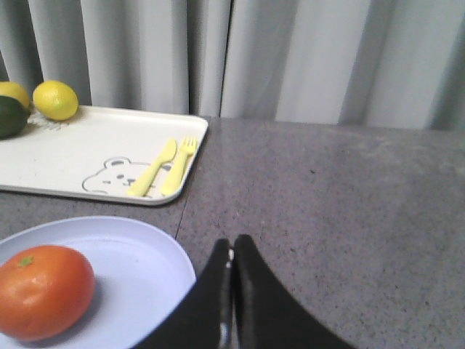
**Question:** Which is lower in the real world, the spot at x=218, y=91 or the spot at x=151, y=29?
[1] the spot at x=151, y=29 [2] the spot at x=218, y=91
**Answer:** 2

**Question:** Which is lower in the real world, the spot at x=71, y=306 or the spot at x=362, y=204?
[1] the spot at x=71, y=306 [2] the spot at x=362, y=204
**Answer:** 2

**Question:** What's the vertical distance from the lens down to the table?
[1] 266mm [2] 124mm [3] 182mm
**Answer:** 1

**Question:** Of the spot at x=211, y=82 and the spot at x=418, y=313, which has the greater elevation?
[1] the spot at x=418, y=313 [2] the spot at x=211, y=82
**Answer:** 2

